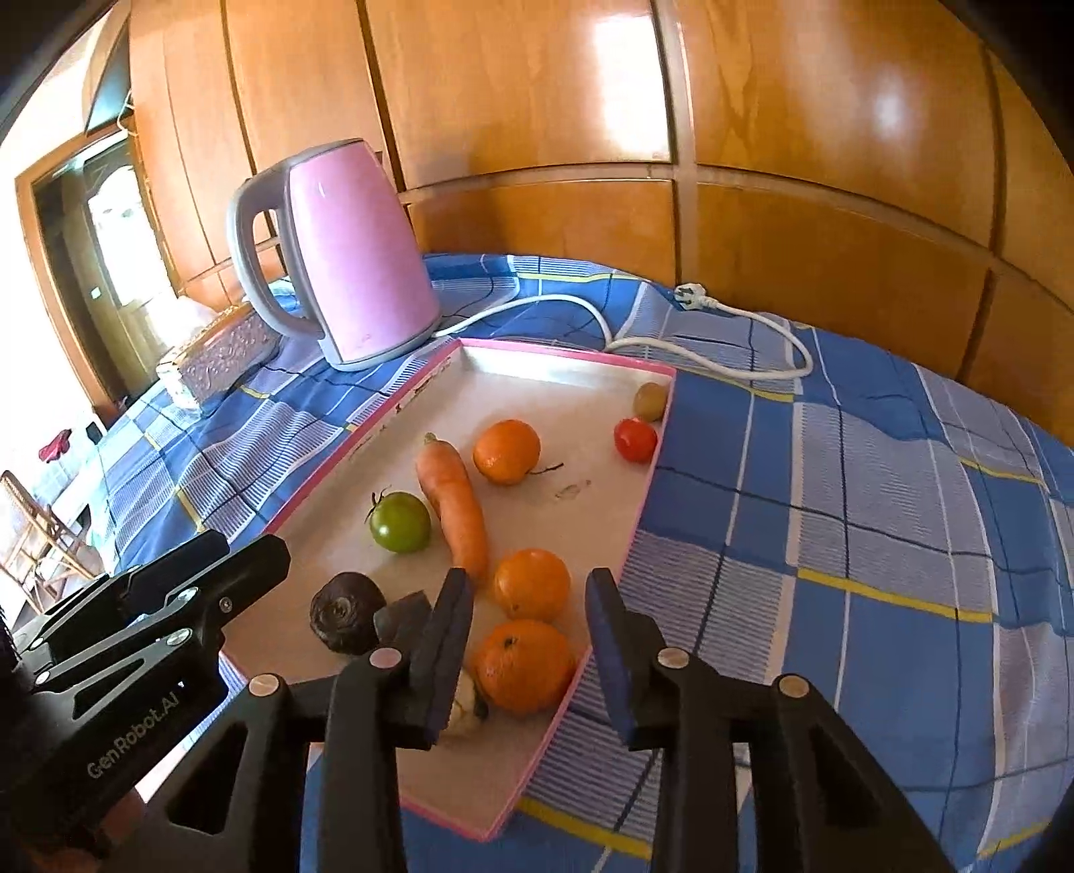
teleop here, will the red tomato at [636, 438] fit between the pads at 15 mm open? No.
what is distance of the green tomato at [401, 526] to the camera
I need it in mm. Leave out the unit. 207
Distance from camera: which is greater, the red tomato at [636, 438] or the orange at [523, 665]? red tomato
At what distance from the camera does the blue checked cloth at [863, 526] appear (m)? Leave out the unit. 0.191
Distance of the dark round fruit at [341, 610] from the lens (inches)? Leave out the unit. 6.8
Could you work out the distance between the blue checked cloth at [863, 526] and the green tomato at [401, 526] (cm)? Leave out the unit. 27.4
